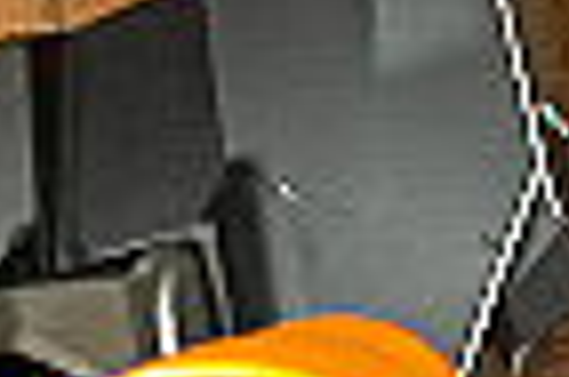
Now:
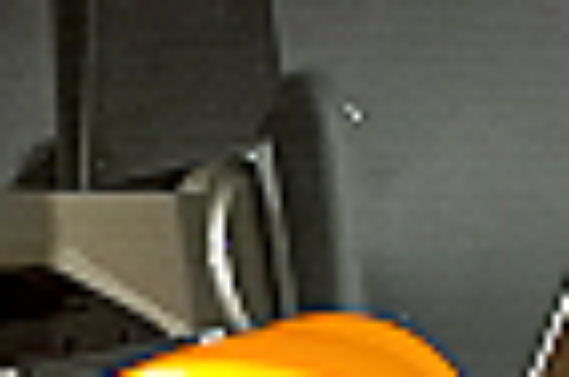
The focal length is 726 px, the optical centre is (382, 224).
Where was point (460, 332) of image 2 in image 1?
out of view
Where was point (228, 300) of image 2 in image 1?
out of view
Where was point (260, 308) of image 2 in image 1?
out of view
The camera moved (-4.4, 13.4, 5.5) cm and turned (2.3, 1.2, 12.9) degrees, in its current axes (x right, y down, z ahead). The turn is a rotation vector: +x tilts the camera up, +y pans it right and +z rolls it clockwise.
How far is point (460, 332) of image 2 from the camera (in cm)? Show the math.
In image 1: out of view, so can't triangulate
Depth by eye ≈ 40.6 cm
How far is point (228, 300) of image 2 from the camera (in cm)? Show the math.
In image 1: out of view, so can't triangulate
Depth by eye ≈ 41.3 cm
